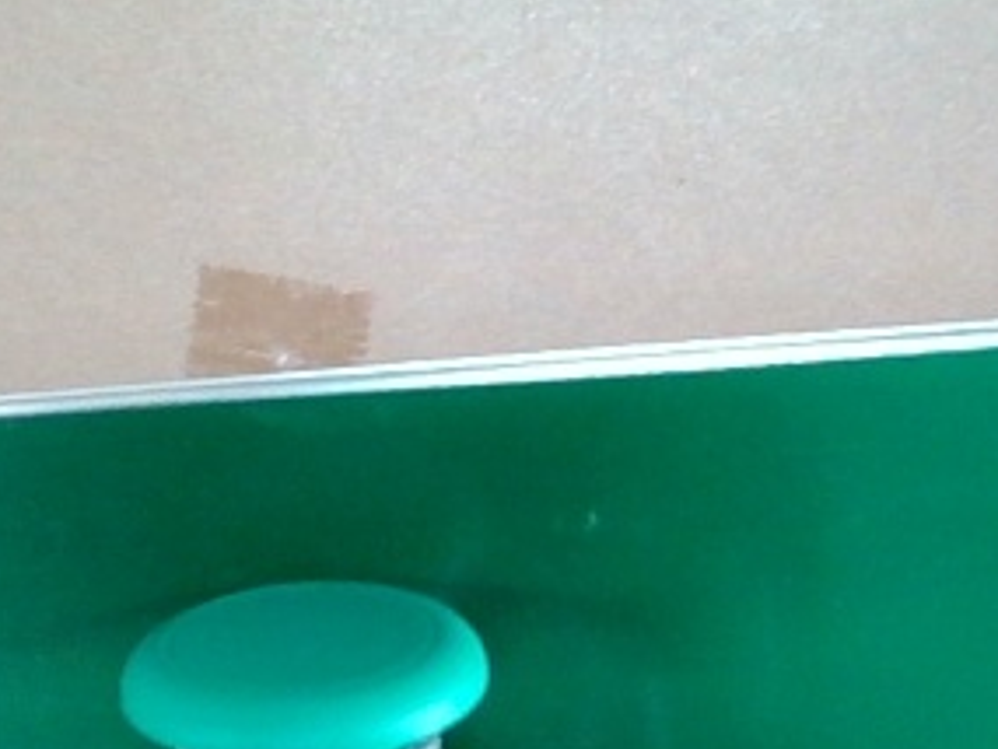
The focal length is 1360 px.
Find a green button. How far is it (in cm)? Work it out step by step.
Pixel: (299, 687)
Opposite edges: (124, 686), (484, 686)
Size in the image = 484 − 124 = 360 px
Real size ≈ 3.9 cm
Depth = focal length × real size ÷ size in the image = 1360 × 3.9 ÷ 360 = 14.7 cm
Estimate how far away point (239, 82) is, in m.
0.221
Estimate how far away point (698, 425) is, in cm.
15.9
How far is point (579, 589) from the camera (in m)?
0.162
